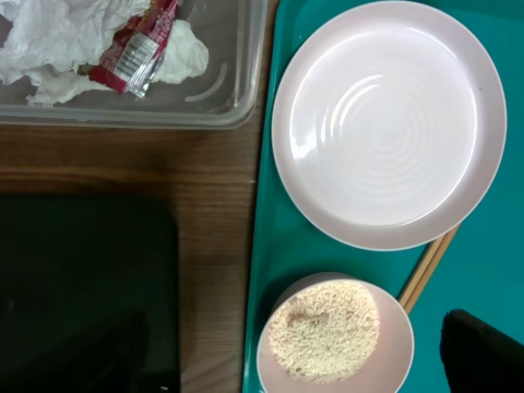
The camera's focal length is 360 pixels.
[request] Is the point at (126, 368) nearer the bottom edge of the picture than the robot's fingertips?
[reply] yes
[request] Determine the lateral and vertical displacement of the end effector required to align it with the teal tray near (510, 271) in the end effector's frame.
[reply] right 0.20 m, down 0.13 m
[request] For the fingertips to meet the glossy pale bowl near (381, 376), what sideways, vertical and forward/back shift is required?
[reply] right 0.07 m, down 0.19 m, forward 0.12 m
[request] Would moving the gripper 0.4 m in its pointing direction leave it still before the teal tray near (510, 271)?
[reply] no
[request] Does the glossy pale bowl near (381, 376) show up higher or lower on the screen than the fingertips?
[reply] lower
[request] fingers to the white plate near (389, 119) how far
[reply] approximately 0.22 m
